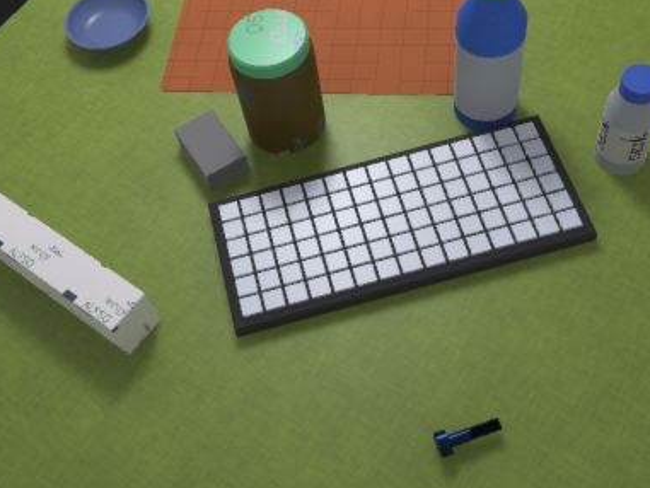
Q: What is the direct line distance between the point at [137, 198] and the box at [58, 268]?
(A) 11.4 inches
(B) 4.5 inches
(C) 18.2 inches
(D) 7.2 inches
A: B
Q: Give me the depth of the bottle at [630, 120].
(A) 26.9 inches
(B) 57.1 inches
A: A
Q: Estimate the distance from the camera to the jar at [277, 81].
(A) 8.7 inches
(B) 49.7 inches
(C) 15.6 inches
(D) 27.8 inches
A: D
